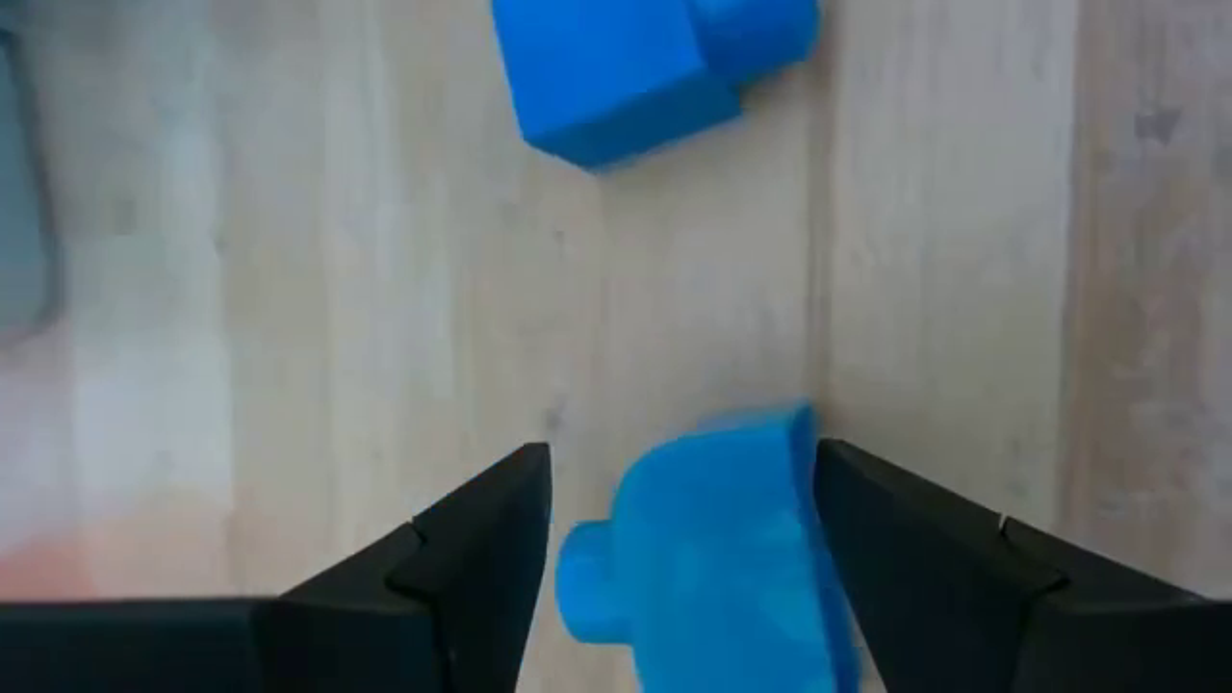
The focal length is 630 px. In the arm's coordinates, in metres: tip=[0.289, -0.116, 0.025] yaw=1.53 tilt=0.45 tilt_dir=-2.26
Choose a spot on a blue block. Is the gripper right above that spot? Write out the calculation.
Blue block: pixel (722, 549)
Going straight down, the gripper lands at: (678, 461)
Offset right in the image ≈ 0.010 m
Offset up in the image ≈ -0.013 m
Image right, in the arm's axes = (cos(yaw), sin(yaw)) = (cos(1.53), sin(1.53)) = (0.041, 0.999)
Image up, in the arm's axes = (-sin(yaw), cos(yaw)) = (-0.999, 0.041)
Move = offset right × image right + offset up × image up = 0.010 × (0.041, 0.999) + (-0.013) × (-0.999, 0.041) = (0.013, 0.009) m
New position = tip + move = (0.289, -0.116) + (0.013, 0.009) = (0.302, -0.107) m
Distance to move = √(0.013² + 0.009²) = 0.016 m
Lined up (within 0.02 m)? 0.016 < 0.02, so yes
